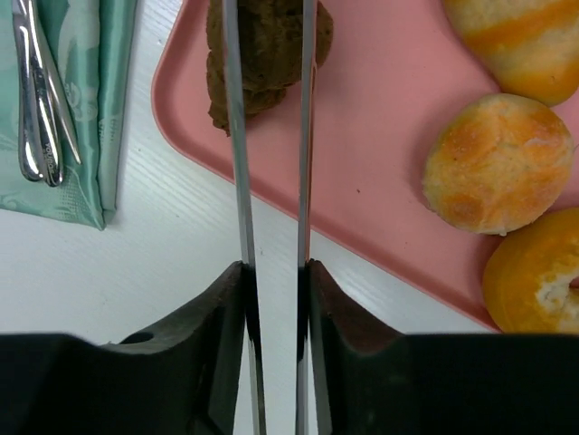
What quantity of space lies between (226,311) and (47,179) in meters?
0.202

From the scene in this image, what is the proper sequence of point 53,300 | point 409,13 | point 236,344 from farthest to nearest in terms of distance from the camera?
point 53,300, point 409,13, point 236,344

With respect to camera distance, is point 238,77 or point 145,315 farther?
point 145,315

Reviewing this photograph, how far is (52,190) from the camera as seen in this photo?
234 millimetres

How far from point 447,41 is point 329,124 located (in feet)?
0.239

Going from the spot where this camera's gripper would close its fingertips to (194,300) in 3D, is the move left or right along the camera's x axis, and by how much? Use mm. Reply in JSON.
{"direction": "left", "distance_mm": 22}

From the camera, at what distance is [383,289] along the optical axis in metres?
0.224

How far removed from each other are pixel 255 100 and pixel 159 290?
0.150 meters

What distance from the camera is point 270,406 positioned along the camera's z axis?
0.260 m

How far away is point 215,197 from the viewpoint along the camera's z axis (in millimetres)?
223

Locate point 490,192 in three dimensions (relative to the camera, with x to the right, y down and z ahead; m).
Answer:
(0.093, -0.013, 0.165)

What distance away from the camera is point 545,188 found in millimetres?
162

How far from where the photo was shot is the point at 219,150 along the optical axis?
0.214 metres

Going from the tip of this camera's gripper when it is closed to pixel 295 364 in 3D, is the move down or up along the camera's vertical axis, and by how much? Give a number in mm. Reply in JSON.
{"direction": "down", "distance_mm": 81}

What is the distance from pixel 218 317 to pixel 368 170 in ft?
0.468

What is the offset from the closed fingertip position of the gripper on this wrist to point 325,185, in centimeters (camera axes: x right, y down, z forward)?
(2.5, -4.0, 6.1)

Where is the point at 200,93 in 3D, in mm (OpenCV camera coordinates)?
(-53, -73, 207)

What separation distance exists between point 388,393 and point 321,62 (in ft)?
0.509

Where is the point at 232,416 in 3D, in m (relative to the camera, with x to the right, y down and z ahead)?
(-0.016, 0.054, 0.097)

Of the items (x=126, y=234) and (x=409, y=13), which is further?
(x=126, y=234)

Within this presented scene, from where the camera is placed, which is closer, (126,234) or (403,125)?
(403,125)

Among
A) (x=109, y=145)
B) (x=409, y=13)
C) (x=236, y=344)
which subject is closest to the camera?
(x=236, y=344)

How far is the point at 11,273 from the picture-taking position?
260 mm

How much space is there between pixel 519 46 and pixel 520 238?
0.299ft

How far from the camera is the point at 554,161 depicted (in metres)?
0.159

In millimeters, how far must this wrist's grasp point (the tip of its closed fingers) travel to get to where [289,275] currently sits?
83

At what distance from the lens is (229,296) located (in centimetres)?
10.3
